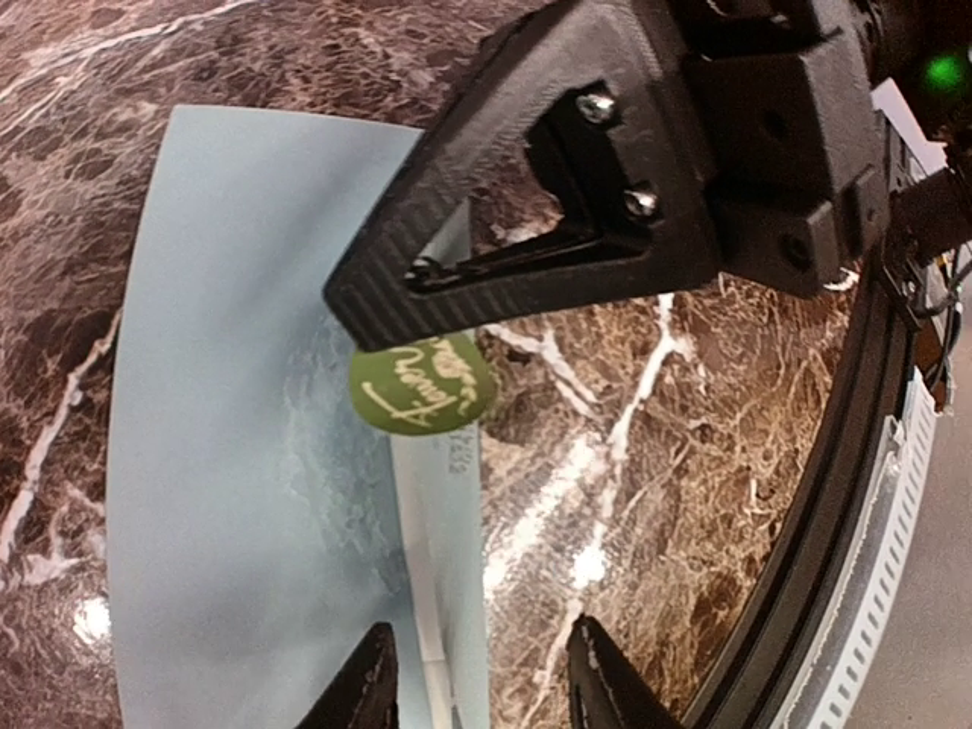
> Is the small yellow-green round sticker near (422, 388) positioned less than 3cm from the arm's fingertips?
no
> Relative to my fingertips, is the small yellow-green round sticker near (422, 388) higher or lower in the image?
higher
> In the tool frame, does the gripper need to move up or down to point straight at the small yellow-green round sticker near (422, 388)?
up
